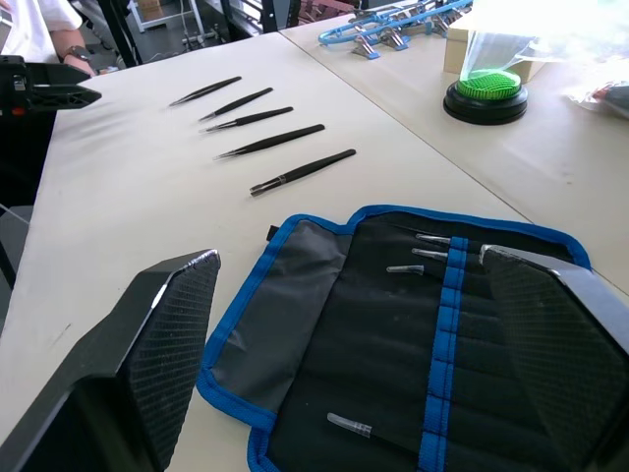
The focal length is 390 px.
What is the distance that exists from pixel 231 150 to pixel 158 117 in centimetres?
16.7

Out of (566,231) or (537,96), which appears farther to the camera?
(537,96)

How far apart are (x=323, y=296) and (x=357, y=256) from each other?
1.74 inches

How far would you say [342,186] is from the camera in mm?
358

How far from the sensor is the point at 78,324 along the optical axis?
276 mm

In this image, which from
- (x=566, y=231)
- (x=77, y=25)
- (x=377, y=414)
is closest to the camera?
(x=377, y=414)

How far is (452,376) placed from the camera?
207 mm

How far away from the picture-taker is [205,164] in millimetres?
416

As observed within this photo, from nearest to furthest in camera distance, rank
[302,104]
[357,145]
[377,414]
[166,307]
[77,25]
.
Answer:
[166,307], [377,414], [357,145], [302,104], [77,25]

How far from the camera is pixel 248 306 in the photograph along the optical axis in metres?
0.252

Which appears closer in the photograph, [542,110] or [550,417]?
[550,417]

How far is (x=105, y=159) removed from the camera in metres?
0.452

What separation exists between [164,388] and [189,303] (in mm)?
18

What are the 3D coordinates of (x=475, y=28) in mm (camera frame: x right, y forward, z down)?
(176, 414, -224)

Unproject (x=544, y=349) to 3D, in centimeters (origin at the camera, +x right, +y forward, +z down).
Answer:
(4.5, 7.4, 2.2)

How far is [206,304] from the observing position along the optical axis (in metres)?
0.094

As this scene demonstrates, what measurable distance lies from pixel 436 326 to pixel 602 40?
1.071 ft

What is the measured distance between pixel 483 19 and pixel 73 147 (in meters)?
0.504

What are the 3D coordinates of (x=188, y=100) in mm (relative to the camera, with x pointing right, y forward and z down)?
(-179, 551, -191)

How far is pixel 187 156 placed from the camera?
17.09 inches

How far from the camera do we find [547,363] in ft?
0.240

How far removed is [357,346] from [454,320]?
0.061 meters
